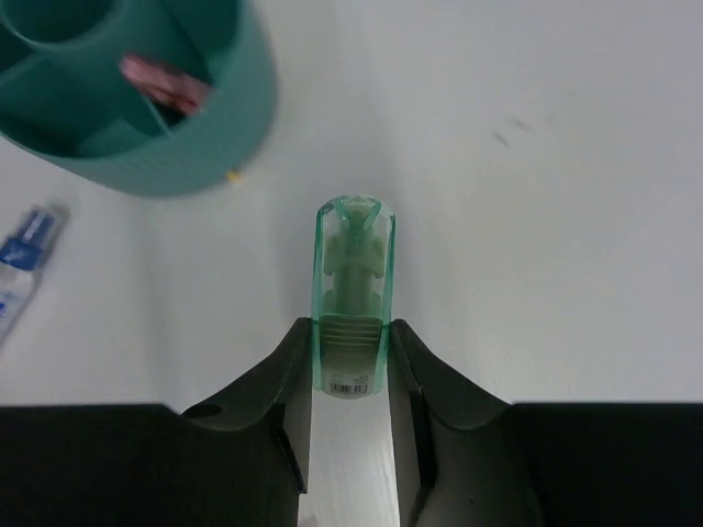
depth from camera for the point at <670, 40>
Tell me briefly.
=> Around 30.4 cm.
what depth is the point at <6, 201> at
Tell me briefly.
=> The point at <6, 201> sits about 30.2 cm away.
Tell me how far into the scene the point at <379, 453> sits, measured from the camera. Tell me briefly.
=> Around 27.6 cm.
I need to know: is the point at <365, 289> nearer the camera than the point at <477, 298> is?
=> Yep.
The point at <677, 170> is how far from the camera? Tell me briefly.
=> It's roughly 29.3 cm from the lens.
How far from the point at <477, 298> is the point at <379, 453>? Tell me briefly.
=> About 11.9 cm apart.
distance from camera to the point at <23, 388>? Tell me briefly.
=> Its depth is about 28.6 cm.
